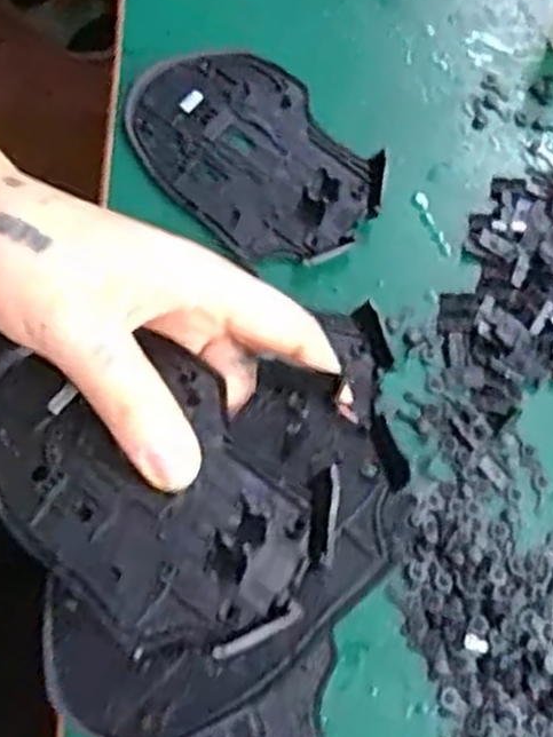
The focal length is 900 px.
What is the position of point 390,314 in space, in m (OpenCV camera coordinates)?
(0.045, -0.023, 0.354)

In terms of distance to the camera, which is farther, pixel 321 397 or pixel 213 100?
pixel 213 100

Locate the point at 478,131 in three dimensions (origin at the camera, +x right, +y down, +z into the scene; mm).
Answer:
(86, -102, 373)

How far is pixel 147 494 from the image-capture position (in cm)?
27.4

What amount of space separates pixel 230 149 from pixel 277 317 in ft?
0.37

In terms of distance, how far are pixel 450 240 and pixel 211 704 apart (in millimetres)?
194

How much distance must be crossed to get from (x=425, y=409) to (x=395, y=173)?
10.0 centimetres

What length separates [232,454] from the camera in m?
0.28

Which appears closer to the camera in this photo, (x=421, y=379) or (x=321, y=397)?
(x=321, y=397)

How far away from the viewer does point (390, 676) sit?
1.068ft

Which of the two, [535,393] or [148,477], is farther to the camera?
[535,393]

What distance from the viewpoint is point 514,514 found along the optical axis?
333 millimetres

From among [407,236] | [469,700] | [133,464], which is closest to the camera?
[133,464]

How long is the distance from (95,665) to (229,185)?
189 mm

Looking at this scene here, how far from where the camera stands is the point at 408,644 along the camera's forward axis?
0.33 metres

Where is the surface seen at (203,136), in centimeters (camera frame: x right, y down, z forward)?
(-3.1, -9.9, 37.2)

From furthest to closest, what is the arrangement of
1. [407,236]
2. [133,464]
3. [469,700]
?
[407,236], [469,700], [133,464]

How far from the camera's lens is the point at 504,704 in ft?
1.05

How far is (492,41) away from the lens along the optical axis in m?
0.39

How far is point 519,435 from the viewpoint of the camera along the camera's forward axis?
13.35 inches

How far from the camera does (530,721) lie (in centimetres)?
31.7

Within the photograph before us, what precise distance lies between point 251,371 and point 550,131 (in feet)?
0.58

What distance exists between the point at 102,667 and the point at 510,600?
0.14 m
